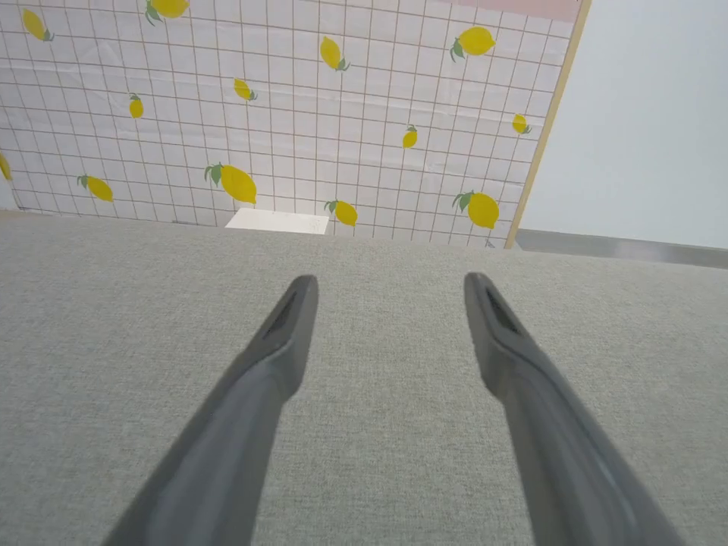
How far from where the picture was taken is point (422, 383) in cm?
23.4

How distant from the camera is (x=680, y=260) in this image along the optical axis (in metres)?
1.145

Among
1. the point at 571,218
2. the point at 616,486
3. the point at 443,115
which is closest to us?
the point at 616,486

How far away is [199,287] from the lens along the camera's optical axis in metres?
0.297

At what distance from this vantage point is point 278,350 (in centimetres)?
8.0

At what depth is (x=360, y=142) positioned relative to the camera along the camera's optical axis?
81.4 cm

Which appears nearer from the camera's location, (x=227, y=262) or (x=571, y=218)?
(x=227, y=262)

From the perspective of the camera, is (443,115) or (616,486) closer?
(616,486)

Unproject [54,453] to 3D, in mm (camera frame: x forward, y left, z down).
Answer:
(181, 151, 89)

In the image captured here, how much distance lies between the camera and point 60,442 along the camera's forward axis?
0.608 feet

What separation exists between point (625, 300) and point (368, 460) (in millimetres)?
294

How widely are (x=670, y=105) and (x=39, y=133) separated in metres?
1.534

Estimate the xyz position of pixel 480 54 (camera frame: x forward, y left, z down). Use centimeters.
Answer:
(71.0, -23.2, -43.7)

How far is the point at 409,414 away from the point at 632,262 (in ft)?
1.245

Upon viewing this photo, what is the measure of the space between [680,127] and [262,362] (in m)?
1.269

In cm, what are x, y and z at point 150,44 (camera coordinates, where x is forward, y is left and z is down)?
(71.4, 42.4, -45.5)

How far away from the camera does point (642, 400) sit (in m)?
0.237

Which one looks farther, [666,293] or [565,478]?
[666,293]

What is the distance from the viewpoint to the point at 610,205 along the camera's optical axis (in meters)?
1.051

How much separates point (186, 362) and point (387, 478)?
0.139 m

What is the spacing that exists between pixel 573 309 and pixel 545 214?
2.825ft

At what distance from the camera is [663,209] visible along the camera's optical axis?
105.2 centimetres

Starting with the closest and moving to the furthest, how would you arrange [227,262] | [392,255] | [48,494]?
[48,494] → [227,262] → [392,255]
